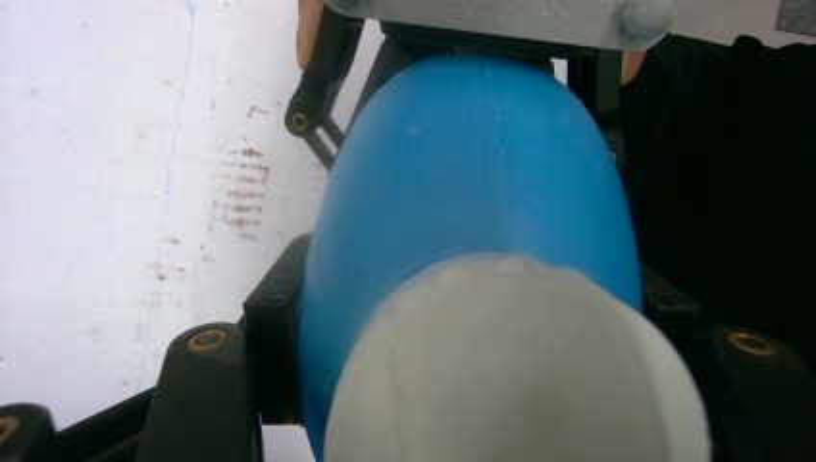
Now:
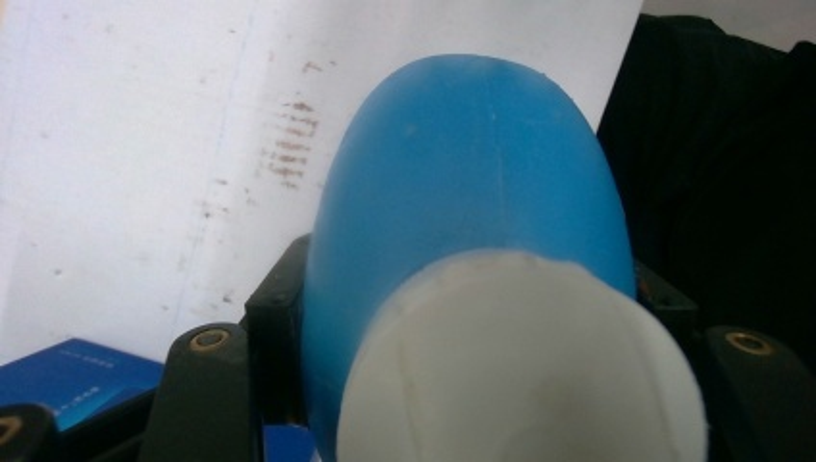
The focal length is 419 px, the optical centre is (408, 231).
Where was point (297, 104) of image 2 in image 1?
[245, 151]
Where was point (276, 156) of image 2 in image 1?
[229, 207]
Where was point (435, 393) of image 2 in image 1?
moved
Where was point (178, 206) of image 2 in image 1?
[128, 272]
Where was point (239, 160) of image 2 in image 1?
[190, 216]
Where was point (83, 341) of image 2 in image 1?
hidden
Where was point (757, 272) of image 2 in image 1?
[734, 269]
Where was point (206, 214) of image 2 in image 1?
[160, 277]
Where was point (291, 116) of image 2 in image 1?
[240, 163]
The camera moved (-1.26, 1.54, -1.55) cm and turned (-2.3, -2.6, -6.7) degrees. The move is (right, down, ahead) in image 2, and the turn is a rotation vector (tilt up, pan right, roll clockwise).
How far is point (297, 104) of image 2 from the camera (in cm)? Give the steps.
Same point in image 1: (245, 151)
Lens distortion: small
Corrected for the turn = (245, 151) rotated by (2.3, 2.6, 6.7) degrees = (276, 118)
Shift in x = 276 − 297 = -21 px
Pixels from centre = 276 − 408 = -132 px
Depth = (focal length × move right − pixels from centre × move ahead) ÷ shift = (419 × (-1.26) − (-132) × (-1.55)) ÷ (-21) = (-527.94 − 204.6) ÷ (-21) = -732.54 ÷ (-21) = 34.9 cm
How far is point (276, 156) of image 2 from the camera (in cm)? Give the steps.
Same point in image 1: (229, 207)
Lens distortion: small
Corrected for the turn = (229, 207) rotated by (2.3, 2.6, 6.7) degrees = (255, 171)
Shift in x = 255 − 276 = -21 px
Pixels from centre = 255 − 408 = -153 px
Depth = (focal length × move right − pixels from centre × move ahead) ÷ shift = (419 × (-1.26) − (-153) × (-1.55)) ÷ (-21) = (-527.94 − 237.15) ÷ (-21) = -765.09 ÷ (-21) = 36.4 cm
